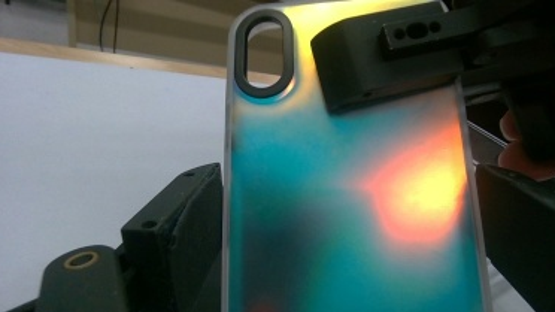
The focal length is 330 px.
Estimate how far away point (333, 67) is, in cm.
9.6
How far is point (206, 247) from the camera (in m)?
0.086
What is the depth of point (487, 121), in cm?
31.3
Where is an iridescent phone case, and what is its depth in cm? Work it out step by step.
Position in the image: (355, 282)
Endpoints: (226, 179), (469, 179)
Apparent size = 469 - 226 = 243 px
Actual size: about 6.4 cm
Distance = focal length * actual size / apparent size = 330 * 6.4 / 243 = 8.7 cm
